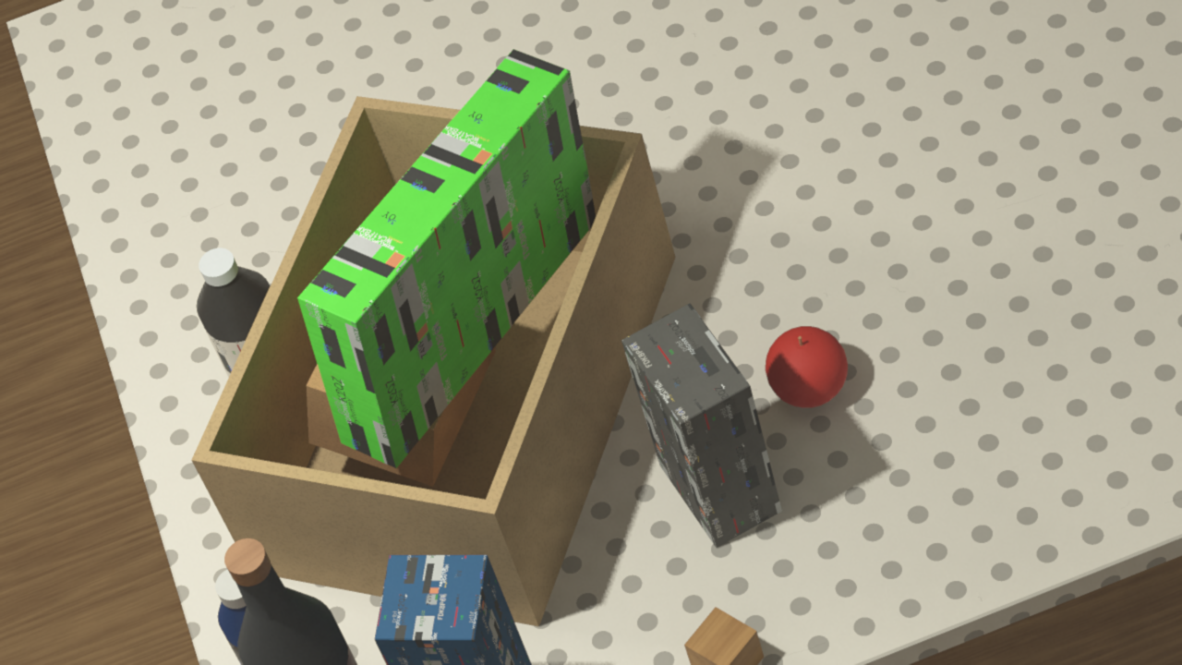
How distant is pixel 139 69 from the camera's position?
2.906 metres

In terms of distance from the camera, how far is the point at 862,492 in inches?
97.22

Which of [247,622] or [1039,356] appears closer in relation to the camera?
[247,622]

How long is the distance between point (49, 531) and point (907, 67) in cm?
132.9

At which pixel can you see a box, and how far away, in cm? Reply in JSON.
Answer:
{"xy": [703, 424], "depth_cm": 233.6}

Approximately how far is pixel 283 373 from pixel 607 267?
11.19 inches

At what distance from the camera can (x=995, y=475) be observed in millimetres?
2455

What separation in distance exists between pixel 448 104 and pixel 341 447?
0.436m

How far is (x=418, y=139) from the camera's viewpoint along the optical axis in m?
2.605

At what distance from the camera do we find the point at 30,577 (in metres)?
3.527

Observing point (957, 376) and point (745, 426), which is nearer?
point (745, 426)

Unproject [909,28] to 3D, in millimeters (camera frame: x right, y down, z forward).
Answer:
(289, -276, 2754)

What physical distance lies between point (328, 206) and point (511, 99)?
9.53 inches

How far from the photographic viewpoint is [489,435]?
257.0cm

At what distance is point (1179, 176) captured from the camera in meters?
2.597

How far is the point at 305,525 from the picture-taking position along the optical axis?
2.435 meters

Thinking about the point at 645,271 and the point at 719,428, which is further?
the point at 645,271

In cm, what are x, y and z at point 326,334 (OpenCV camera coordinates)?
(-20.0, 0.2, 229.5)
